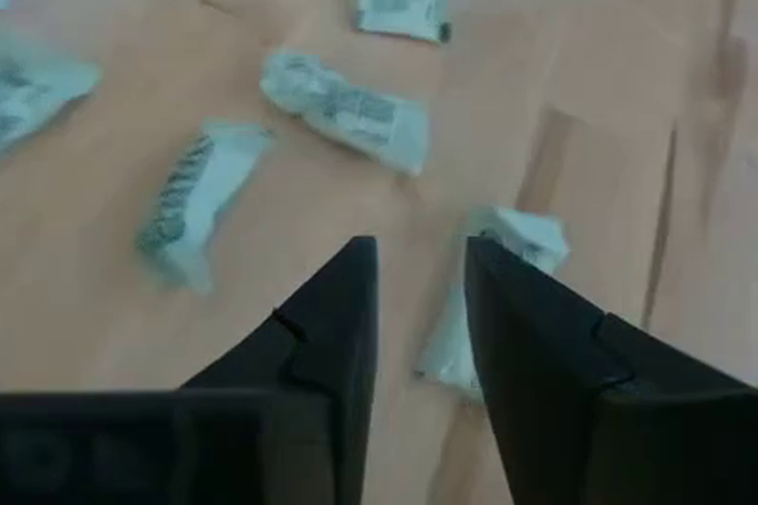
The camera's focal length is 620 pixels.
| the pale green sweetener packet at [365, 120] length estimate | 5 centimeters |
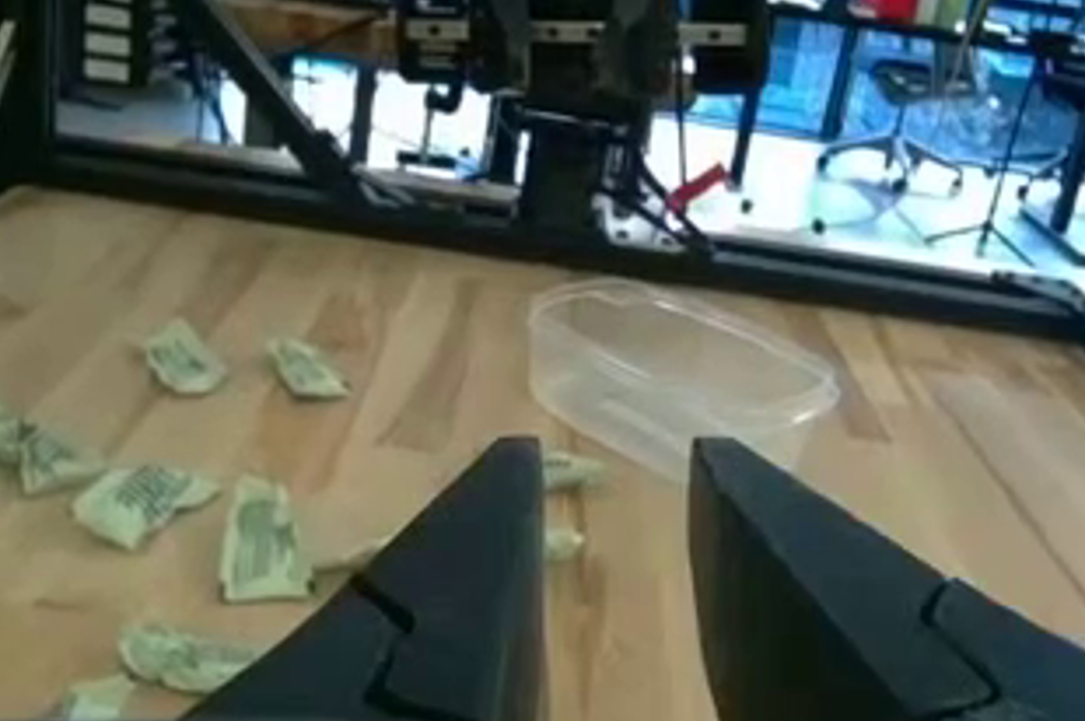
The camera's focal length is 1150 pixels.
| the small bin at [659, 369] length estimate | 14 centimeters |
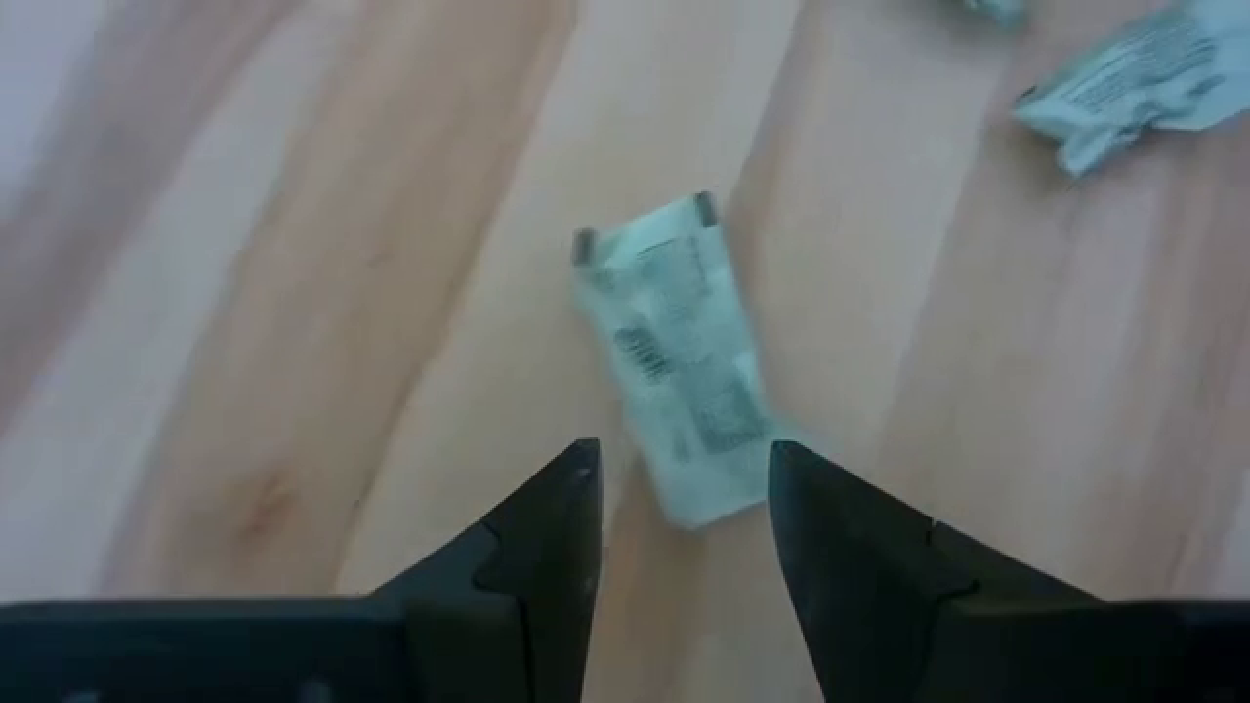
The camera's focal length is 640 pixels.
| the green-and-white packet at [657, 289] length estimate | 6 centimeters |
